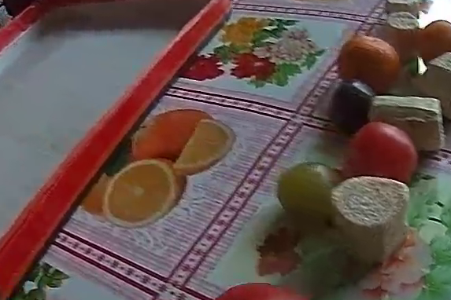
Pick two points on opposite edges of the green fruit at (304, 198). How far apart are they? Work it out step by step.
Actual span ≈ 2.5 cm
Edge pixels: (303, 221), (308, 163)
Apparent span = √((308 - 303)² + (221 - 163)²) = 58 px
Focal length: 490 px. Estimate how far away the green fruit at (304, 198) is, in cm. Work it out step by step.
Depth = focal length × actual span / apparent span = 490 × 2.5 / 58 = 21.1 cm
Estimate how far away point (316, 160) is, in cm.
24.0
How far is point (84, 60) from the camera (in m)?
0.353
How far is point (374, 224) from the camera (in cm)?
17.5
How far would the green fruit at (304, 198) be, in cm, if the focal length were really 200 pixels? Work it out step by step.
Depth = focal length × actual span / apparent span = 200 × 2.5 / 58 = 8.6 cm
